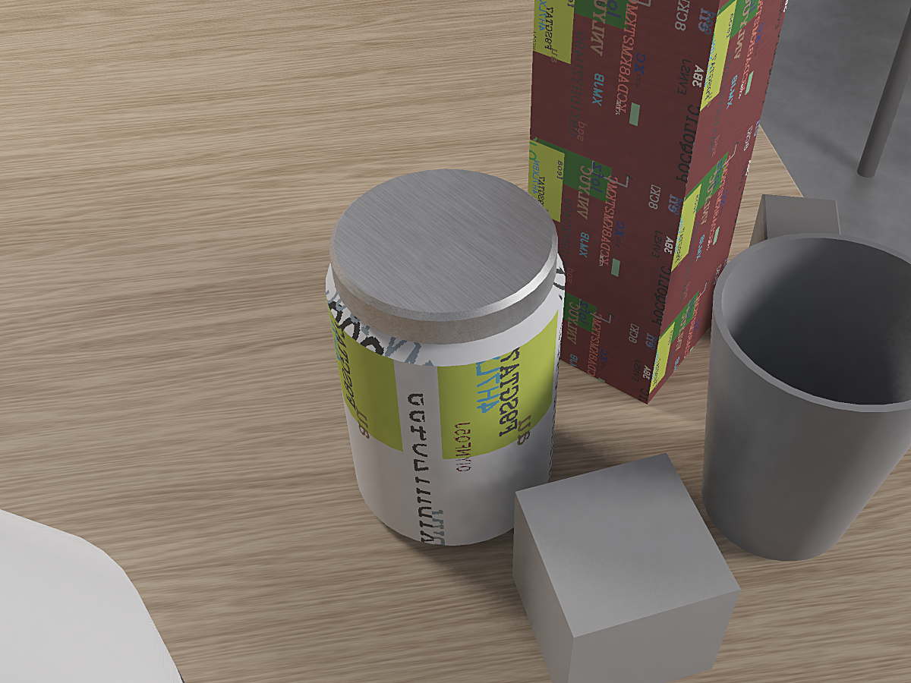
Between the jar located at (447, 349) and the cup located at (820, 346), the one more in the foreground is the jar.
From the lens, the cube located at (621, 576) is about 34.3 centimetres away.
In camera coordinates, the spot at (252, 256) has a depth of 55.3 centimetres.
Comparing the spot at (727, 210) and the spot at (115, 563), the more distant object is the spot at (727, 210).
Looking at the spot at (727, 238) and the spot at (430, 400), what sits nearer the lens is the spot at (430, 400).
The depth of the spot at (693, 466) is 44.8 centimetres.
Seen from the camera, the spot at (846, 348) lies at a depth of 40.6 centimetres.
